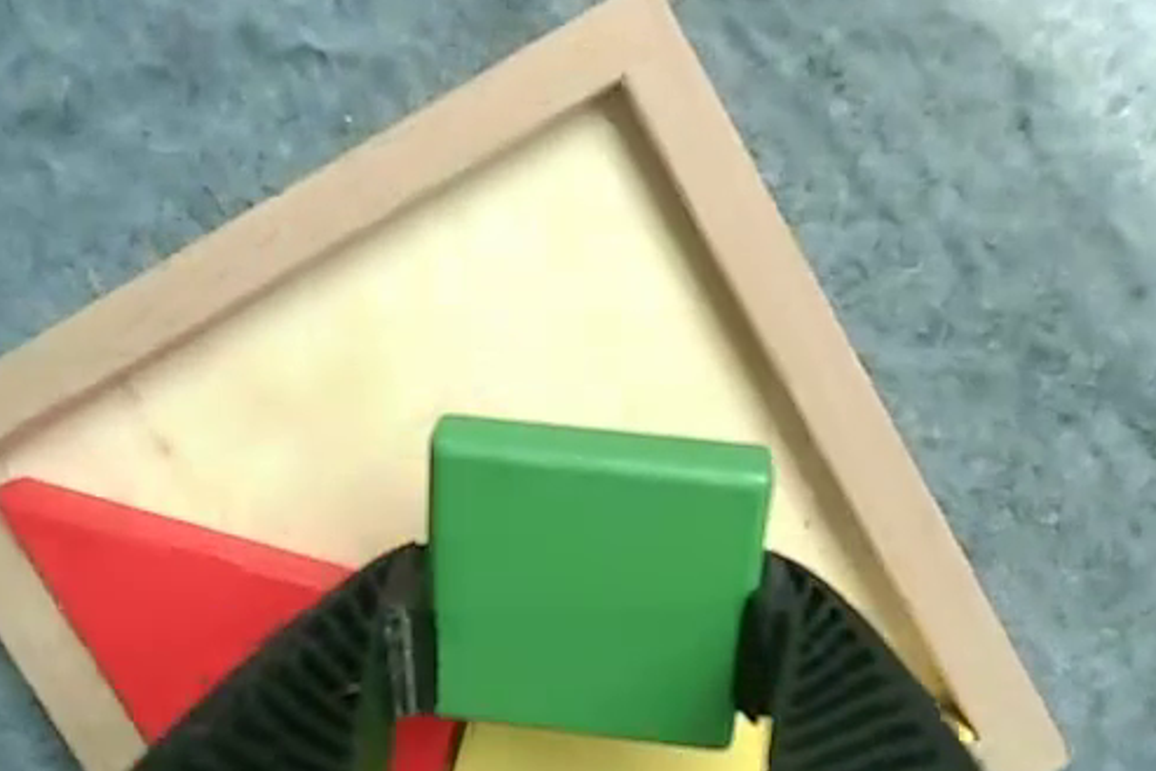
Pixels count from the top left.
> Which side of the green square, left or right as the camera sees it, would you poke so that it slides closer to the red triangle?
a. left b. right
b.
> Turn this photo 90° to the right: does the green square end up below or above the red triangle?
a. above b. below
b.
